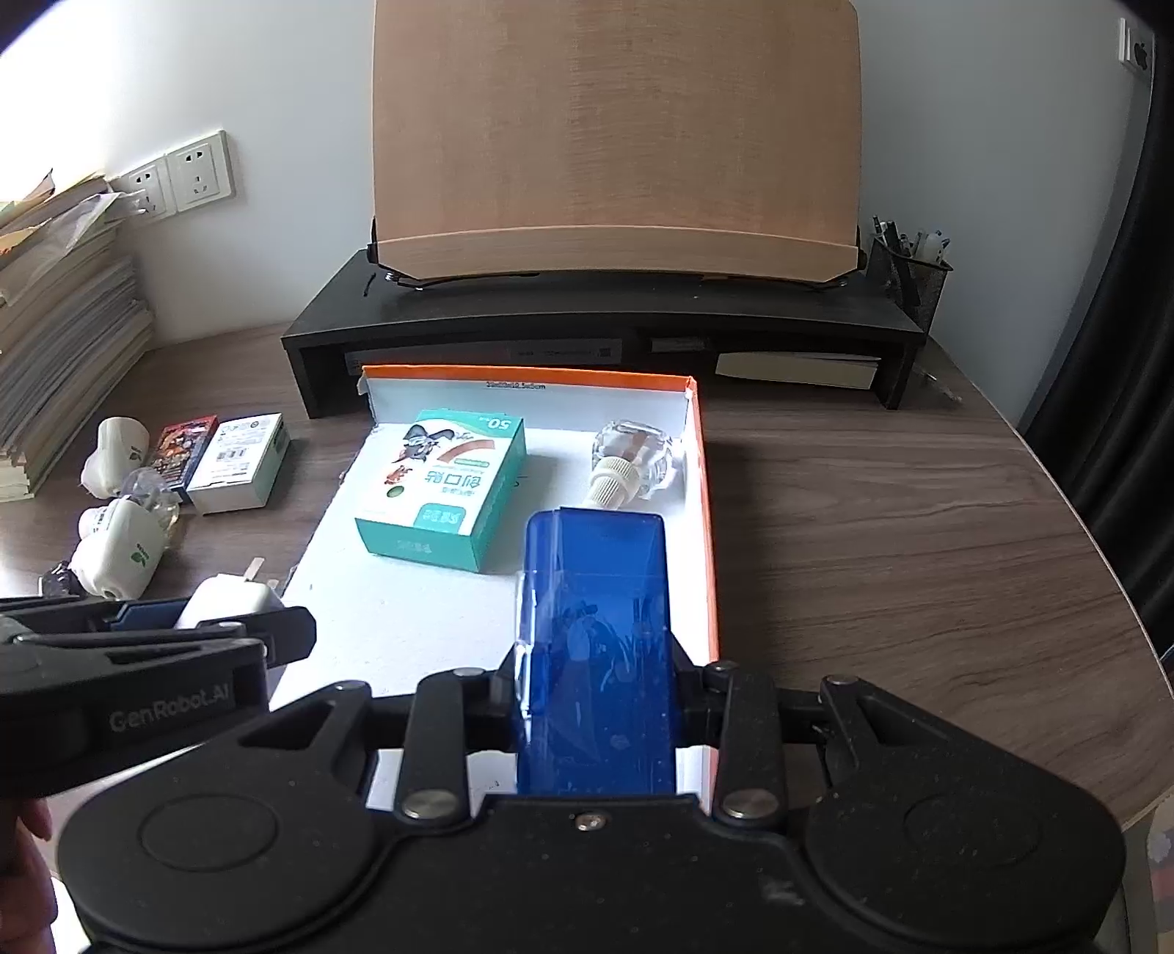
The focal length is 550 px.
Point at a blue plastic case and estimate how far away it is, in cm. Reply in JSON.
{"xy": [593, 652], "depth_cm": 9.8}
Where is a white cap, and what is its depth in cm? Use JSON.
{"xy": [614, 481], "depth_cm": 30.1}
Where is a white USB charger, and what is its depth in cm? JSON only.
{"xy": [219, 599], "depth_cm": 15.5}
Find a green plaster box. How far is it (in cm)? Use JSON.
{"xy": [444, 489], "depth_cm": 28.5}
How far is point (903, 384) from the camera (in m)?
0.388
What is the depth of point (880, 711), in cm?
7.8
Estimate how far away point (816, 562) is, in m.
0.296
